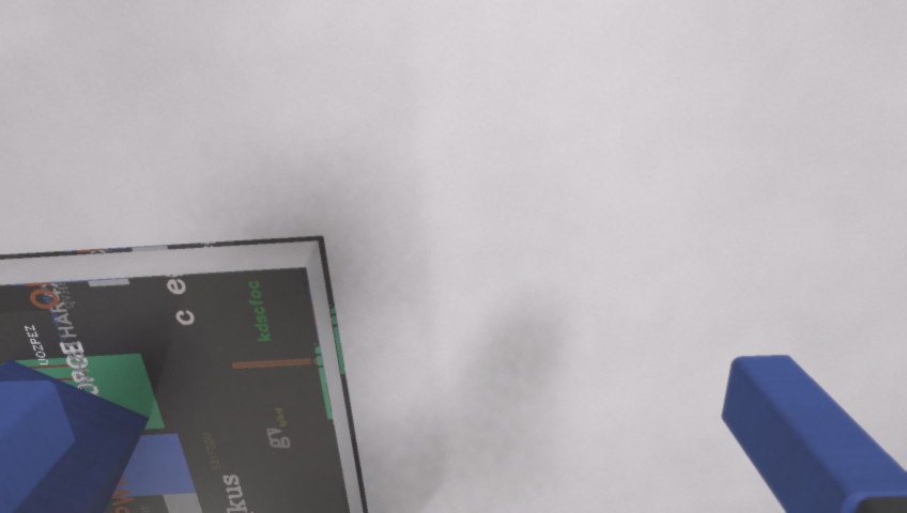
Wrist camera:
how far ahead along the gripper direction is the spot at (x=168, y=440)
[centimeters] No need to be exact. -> Roughly 8 cm.
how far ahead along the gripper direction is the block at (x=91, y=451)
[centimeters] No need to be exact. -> Roughly 6 cm.
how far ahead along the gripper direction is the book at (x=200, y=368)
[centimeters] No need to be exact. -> Roughly 8 cm.
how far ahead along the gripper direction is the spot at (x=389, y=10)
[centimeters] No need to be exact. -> Roughly 11 cm.
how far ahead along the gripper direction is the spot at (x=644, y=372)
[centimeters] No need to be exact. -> Roughly 11 cm.
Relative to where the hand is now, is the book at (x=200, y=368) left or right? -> The answer is left.
